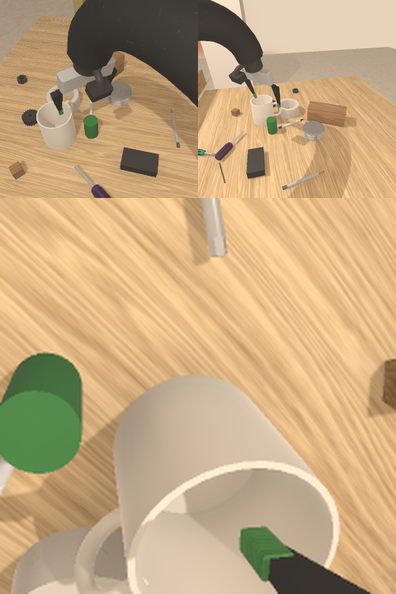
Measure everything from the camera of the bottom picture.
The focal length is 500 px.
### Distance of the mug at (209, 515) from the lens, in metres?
Roughly 0.301 metres.

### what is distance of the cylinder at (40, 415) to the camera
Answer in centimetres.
Roughly 20.4 centimetres.

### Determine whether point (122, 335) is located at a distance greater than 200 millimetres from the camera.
Yes.

